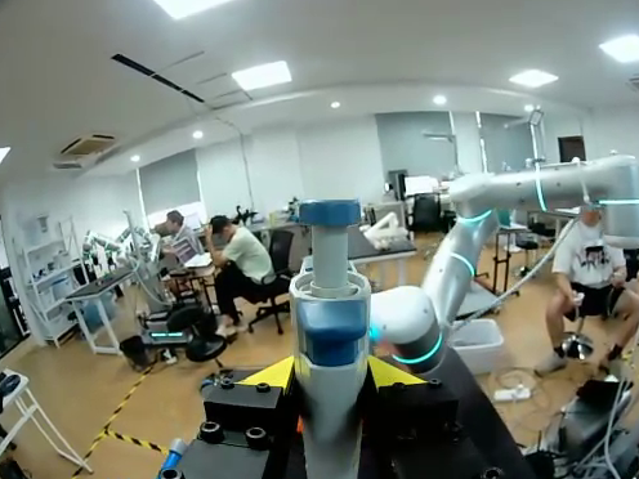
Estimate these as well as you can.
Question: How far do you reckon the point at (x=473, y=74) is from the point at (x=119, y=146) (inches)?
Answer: ~212.5 inches

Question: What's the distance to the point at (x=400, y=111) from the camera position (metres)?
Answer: ~4.960 metres

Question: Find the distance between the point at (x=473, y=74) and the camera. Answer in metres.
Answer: ~2.837 metres

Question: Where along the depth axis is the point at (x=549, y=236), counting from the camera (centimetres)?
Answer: ~323.9 centimetres

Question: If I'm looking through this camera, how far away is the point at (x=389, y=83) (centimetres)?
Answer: ~330.4 centimetres

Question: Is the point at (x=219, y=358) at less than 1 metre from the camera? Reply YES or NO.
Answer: NO

